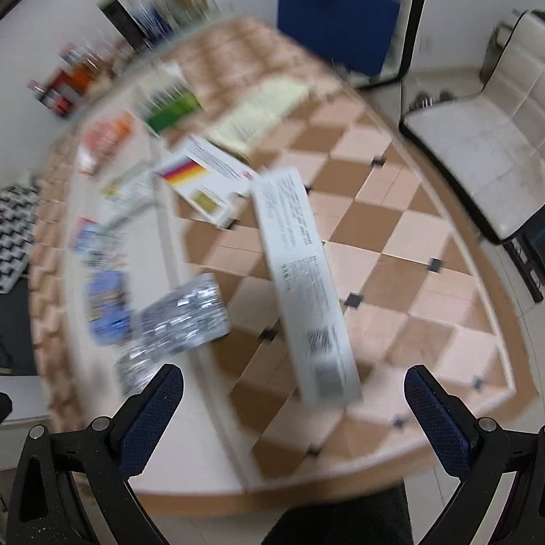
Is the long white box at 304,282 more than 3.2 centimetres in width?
Yes
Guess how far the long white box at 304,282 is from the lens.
0.234 metres
